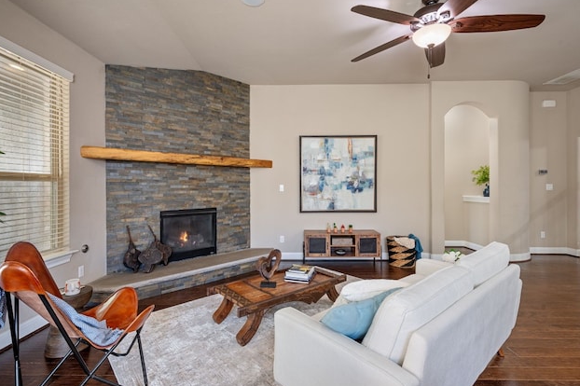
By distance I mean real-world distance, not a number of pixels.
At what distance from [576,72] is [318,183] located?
163 inches

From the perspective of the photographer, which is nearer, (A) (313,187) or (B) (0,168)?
(B) (0,168)

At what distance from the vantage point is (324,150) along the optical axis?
4.61m

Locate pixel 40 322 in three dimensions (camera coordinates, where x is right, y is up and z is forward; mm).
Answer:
(-2262, -1172, 2490)

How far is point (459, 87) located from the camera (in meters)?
4.49

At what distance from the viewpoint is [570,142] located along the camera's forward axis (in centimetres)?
490

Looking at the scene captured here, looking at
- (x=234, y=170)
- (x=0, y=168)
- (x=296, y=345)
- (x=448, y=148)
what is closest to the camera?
(x=296, y=345)

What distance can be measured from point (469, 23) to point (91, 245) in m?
4.32

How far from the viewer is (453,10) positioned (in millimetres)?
2078

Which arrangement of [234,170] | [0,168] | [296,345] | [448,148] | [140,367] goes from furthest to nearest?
[448,148] → [234,170] → [0,168] → [140,367] → [296,345]

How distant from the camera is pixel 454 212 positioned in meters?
5.56

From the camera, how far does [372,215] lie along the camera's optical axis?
4647 millimetres

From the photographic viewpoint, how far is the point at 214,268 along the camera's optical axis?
355 cm

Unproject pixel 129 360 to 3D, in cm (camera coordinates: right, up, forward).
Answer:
(-113, -118, 193)

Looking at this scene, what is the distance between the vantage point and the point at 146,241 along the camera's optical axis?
3.58 meters

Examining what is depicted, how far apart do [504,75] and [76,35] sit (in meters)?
5.69

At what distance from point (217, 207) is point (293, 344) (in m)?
3.10

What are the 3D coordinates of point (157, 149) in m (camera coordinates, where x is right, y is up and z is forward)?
(-1.76, 0.57, 3.65)

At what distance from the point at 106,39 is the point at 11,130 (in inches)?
52.1

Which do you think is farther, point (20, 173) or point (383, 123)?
point (383, 123)

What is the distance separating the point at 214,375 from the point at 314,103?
403cm

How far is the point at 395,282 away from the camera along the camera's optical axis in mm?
1638
